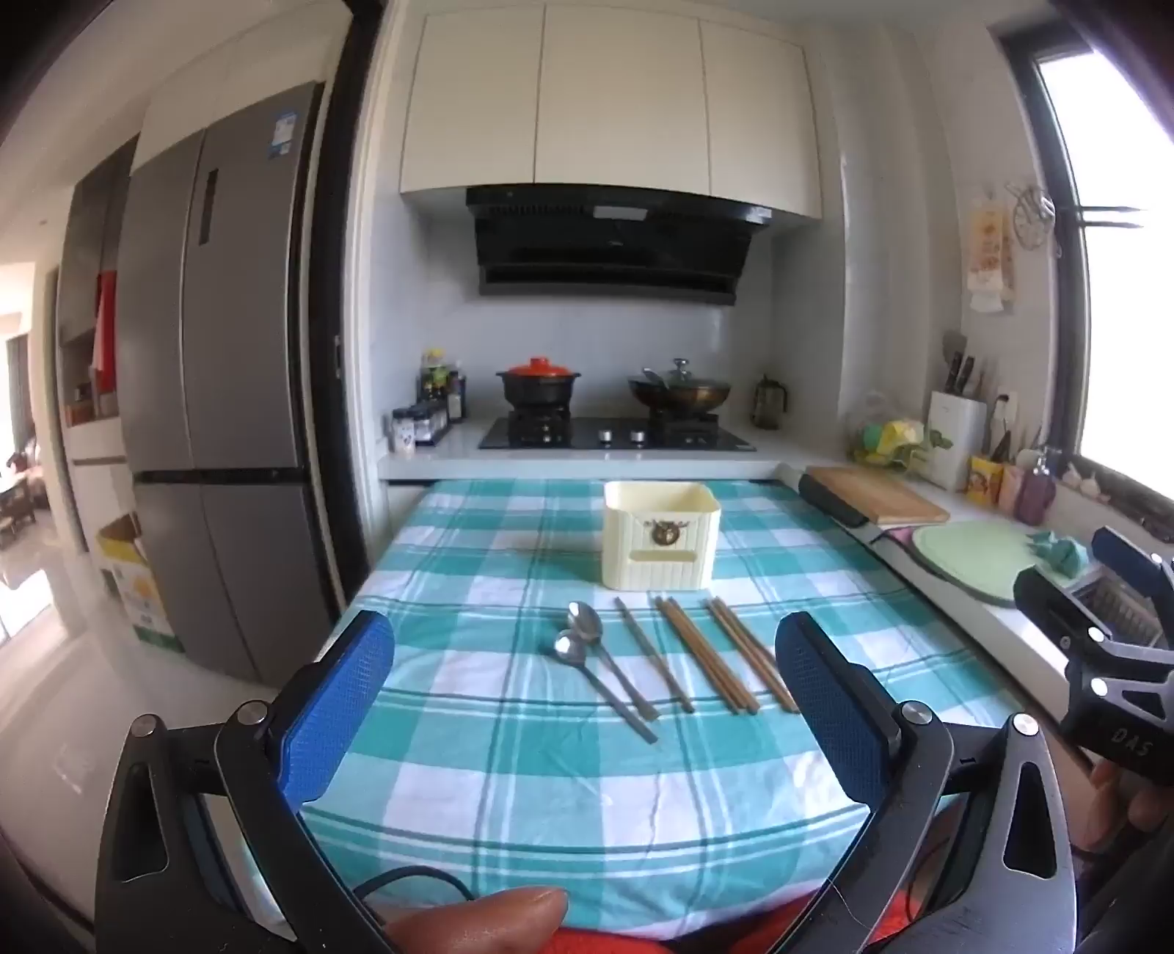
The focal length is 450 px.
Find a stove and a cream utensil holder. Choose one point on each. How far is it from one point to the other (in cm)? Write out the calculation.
Stove: pixel (552, 428), depth ≈ 132.0 cm
Cream utensil holder: pixel (658, 525), depth ≈ 61.0 cm
Difference in the image plane ≈ 29.3 cm
Depth difference = 132.0 − 61.0 = 71.0 cm
Distance = √(difference in the image plane² + depth difference²) = √(29.3² + 71.0²) = 76.8 cm
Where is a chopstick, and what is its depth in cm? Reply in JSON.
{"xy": [646, 643], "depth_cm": 52.9}
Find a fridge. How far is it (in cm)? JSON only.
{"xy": [242, 555], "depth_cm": 104.4}
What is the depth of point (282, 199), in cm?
76.3
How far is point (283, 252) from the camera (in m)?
0.810
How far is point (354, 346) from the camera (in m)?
0.899
